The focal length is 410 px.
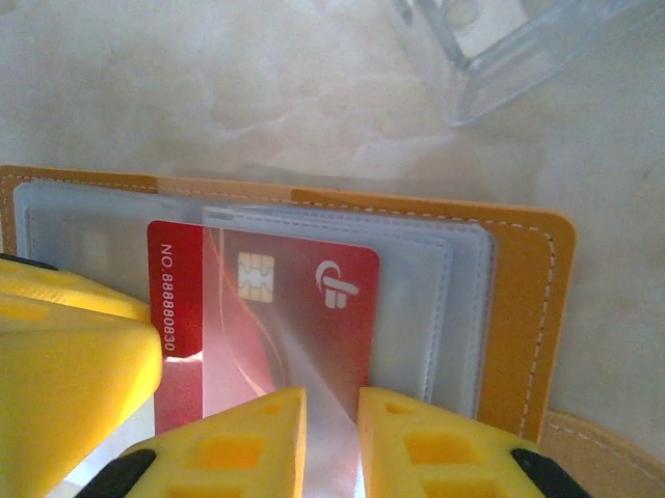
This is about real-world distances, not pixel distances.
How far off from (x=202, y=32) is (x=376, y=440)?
101mm

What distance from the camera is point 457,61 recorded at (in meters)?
0.079

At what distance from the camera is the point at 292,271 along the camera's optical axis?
0.088m

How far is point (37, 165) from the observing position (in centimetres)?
13.2

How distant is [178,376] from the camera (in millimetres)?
103

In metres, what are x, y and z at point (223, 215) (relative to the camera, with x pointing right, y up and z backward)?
(-0.025, 0.009, -0.093)

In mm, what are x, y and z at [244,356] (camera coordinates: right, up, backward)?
(-21, -24, -96)

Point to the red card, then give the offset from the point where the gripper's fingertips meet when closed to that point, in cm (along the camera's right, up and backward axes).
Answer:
(181,342), offset (-3.8, 1.3, -0.6)

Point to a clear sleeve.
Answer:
[416,311]

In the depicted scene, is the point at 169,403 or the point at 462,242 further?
the point at 169,403

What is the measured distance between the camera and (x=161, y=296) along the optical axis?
98 mm

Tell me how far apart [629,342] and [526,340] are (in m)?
0.020

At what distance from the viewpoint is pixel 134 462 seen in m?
0.060

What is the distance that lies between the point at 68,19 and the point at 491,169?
12.5 centimetres

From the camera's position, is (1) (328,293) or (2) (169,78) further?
(2) (169,78)

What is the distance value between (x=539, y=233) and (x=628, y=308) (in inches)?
0.91

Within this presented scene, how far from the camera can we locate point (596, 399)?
0.262 ft

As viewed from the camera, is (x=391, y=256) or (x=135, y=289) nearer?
(x=391, y=256)

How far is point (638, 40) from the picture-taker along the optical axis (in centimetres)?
6.8
